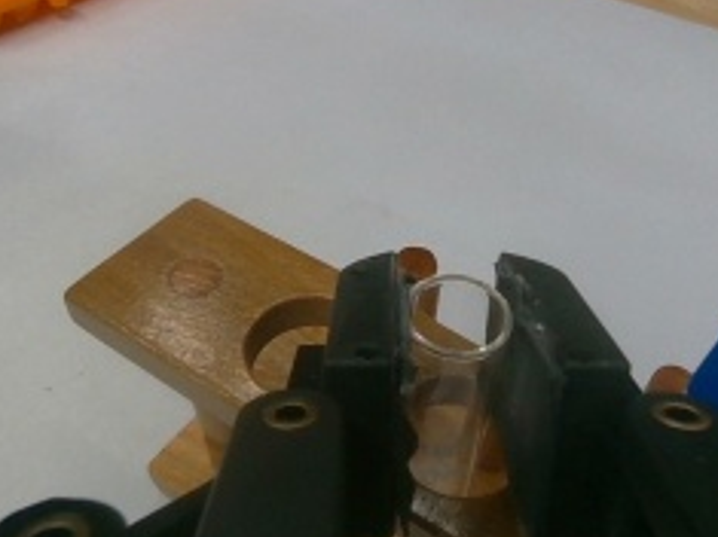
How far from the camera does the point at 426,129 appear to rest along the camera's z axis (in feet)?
1.004

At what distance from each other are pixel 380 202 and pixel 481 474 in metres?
0.192

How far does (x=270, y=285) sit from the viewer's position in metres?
0.126

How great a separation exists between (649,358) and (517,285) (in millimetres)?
152

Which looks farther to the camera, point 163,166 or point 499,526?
point 163,166

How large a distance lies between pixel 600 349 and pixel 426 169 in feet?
0.718

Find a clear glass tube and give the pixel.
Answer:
[453,382]

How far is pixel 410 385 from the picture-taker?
8.1 centimetres

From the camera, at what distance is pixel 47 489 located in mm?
187

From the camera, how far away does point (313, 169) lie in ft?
0.937

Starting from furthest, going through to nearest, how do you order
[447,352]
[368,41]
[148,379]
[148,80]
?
[368,41] → [148,80] → [148,379] → [447,352]

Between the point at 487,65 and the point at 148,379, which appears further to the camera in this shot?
the point at 487,65

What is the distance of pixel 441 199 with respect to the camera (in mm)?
272

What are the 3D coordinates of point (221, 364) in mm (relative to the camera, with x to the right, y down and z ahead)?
(-23, 16, 113)

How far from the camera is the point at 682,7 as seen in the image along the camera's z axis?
1.424 feet

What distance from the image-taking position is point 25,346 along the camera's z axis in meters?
0.221

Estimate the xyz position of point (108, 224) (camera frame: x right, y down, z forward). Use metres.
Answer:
(-0.097, -0.017, 0.261)

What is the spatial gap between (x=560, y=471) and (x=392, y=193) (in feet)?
0.686
